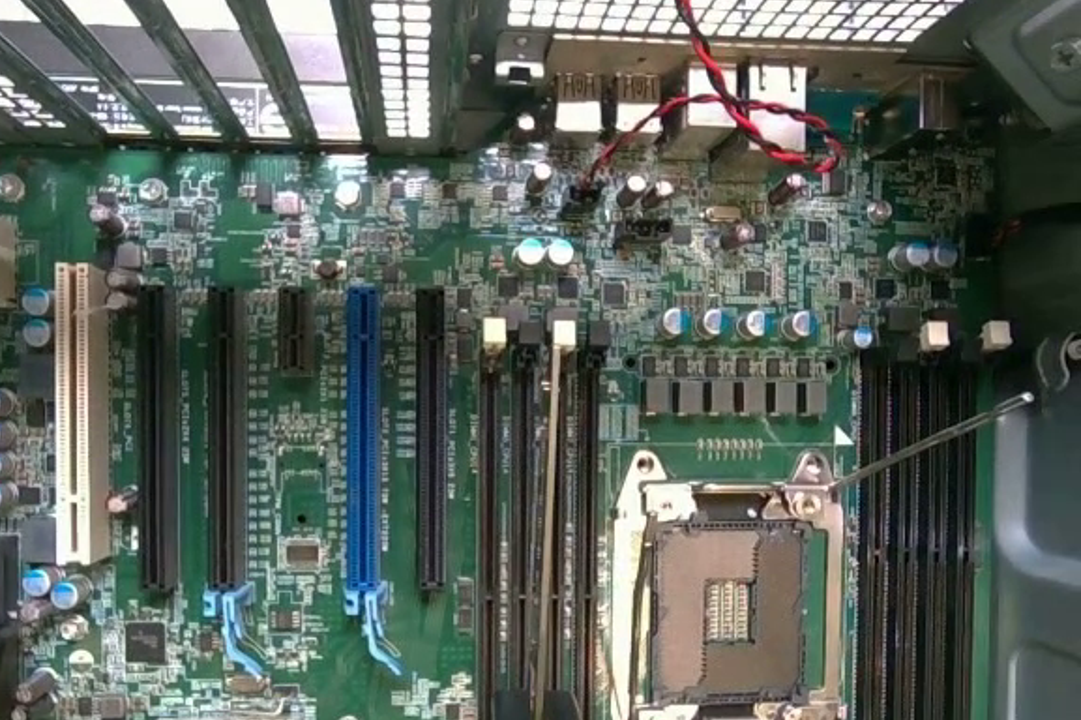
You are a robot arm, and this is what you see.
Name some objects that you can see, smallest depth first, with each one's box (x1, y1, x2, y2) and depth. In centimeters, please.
1. white expansion slot: [54, 262, 111, 564], 20.8 cm
2. cylindrical capacitor: [21, 287, 52, 317], 21.3 cm
3. cylindrical capacitor: [21, 319, 52, 349], 21.3 cm
4. cylindrical capacitor: [21, 564, 64, 598], 21.4 cm
5. cylindrical capacitor: [49, 576, 92, 611], 21.5 cm
6. cylindrical capacitor: [13, 668, 60, 705], 21.6 cm
7. black memory slot: [135, 285, 180, 592], 21.8 cm
8. black memory slot: [208, 287, 247, 591], 21.9 cm
9. cylindrical capacitor: [616, 174, 648, 208], 22.1 cm
10. cylindrical capacitor: [641, 180, 674, 210], 22.3 cm
11. black memory slot: [416, 287, 448, 592], 22.5 cm
12. cylindrical capacitor: [766, 172, 807, 206], 22.6 cm
13. cylindrical capacitor: [693, 308, 725, 339], 22.9 cm
14. cylindrical capacitor: [736, 309, 768, 341], 23.0 cm
15. cylindrical capacitor: [781, 309, 815, 343], 23.0 cm
16. cylindrical capacitor: [888, 242, 931, 272], 23.5 cm

